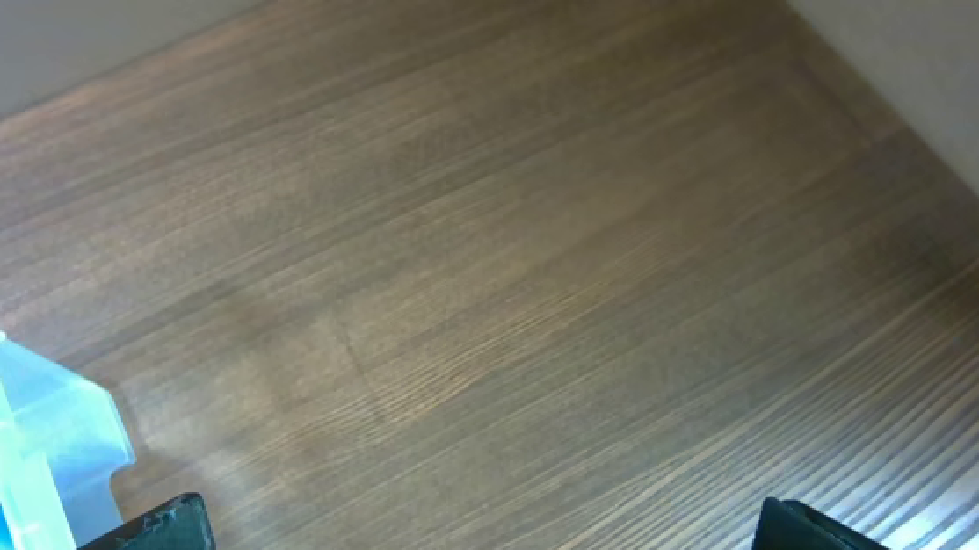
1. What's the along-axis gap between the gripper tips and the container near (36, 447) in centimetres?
Roughly 14.4 cm.
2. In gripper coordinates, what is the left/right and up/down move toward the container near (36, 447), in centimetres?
You'd move 22.0 cm left and 9.7 cm down.
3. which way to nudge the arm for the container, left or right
Left for the container.
